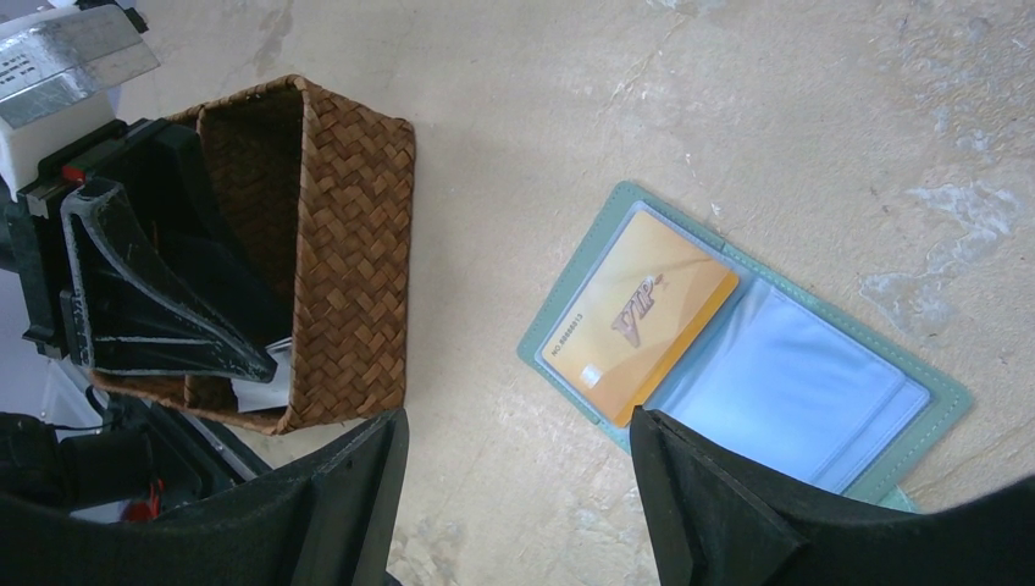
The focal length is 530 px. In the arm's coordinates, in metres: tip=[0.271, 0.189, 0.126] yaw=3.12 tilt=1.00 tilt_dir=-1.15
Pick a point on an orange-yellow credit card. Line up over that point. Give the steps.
Orange-yellow credit card: pixel (659, 287)
Spot straight below the gripper: (661, 403)
Offset right in the picture ≈ 0.006 m
Offset up in the picture ≈ 0.051 m
Picture right, in the arm's axes = (cos(yaw), sin(yaw)) = (cos(3.12), sin(3.12)) = (-1.000, 0.022)
Picture up, in the arm's axes = (-sin(yaw), cos(yaw)) = (-0.022, -1.000)
Move = offset right × picture right + offset up × picture up = 0.006 × (-1.000, 0.022) + 0.051 × (-0.022, -1.000) = (-0.007, -0.051) m
Goal = tip + move = (0.271, 0.189) + (-0.007, -0.051) = (0.264, 0.138) m
Length of the move = √((-0.007)² + (-0.051)²) = 0.051 m
Lined up already (within 0.02 m)? 0.051 ≥ 0.02, so no
